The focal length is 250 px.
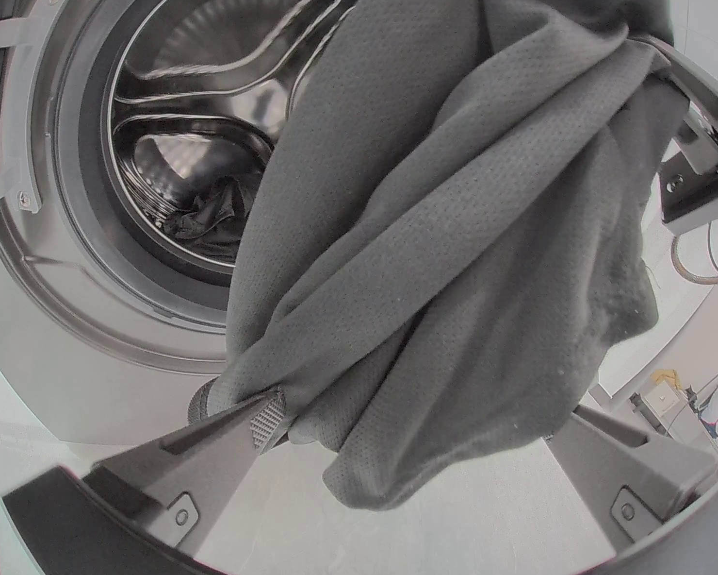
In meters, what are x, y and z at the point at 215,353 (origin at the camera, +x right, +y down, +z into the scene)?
(-0.147, 0.068, 0.242)

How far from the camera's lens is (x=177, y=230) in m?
0.287

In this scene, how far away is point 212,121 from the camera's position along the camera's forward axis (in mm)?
314

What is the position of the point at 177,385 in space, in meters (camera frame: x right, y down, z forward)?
(-0.197, 0.107, 0.239)

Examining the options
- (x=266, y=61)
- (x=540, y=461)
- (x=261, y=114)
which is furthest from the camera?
(x=540, y=461)

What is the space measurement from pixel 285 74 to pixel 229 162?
163 mm

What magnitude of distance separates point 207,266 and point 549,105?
0.284 metres

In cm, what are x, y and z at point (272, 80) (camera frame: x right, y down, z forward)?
(-13.9, -29.8, 29.7)

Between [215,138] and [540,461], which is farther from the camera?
[540,461]

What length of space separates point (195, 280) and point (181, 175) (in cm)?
25.5

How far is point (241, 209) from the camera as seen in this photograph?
0.308 m

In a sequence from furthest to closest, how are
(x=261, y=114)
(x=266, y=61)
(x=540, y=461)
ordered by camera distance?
(x=540, y=461)
(x=261, y=114)
(x=266, y=61)

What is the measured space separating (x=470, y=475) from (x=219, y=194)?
77.6 cm

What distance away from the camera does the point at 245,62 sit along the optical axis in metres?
0.266

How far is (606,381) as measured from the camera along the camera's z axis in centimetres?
108.4

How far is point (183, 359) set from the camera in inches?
8.84

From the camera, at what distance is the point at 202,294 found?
211 mm

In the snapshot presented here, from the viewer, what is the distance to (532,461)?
0.602 meters

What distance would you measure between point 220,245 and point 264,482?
0.384 meters

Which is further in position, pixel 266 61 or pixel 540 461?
pixel 540 461

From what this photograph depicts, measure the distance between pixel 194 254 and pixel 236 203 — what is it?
4.02 inches

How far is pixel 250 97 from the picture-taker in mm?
305
